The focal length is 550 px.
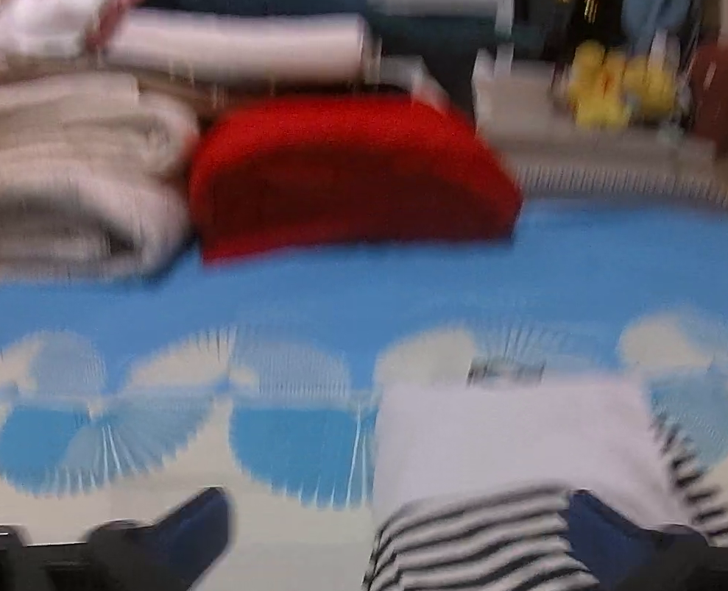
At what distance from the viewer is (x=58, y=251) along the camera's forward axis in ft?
2.924

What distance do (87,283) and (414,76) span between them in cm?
71.5

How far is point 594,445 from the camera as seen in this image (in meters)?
0.358

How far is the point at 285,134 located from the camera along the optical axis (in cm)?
85.9

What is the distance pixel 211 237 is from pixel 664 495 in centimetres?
82.2

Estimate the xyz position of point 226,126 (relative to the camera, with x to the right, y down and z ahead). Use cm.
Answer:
(-24.5, -30.3, 92.4)

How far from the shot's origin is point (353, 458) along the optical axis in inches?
18.90

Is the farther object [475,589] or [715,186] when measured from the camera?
[715,186]

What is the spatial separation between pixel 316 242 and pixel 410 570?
733mm

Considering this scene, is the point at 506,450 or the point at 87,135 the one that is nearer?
the point at 506,450

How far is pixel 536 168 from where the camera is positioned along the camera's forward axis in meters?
1.439

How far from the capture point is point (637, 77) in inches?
56.05

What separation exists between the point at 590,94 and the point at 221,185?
1.184 metres

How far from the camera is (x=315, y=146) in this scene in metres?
0.864

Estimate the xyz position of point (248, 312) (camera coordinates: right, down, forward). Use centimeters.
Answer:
(-16.5, 2.3, 77.4)

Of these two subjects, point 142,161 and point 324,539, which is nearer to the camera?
point 324,539

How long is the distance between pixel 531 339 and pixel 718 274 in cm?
48.2

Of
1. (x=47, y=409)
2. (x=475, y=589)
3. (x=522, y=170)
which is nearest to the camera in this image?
(x=475, y=589)

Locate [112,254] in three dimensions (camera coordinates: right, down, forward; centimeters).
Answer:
(-44.3, -8.2, 89.7)

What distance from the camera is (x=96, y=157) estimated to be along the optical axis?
0.881m

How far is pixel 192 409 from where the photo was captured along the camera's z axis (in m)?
0.560

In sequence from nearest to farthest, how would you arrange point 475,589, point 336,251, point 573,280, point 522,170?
1. point 475,589
2. point 573,280
3. point 336,251
4. point 522,170

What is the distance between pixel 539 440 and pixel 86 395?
0.509m
